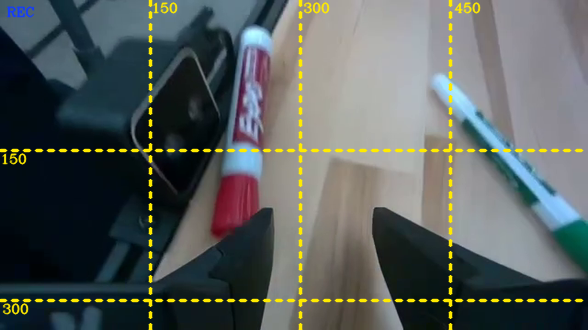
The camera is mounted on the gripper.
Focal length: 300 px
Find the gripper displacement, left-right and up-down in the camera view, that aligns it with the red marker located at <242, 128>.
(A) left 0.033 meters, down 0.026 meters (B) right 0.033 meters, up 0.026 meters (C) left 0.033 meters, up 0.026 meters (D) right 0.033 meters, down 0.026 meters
(C) left 0.033 meters, up 0.026 meters
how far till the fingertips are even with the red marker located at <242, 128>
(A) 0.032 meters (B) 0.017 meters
(A) 0.032 meters
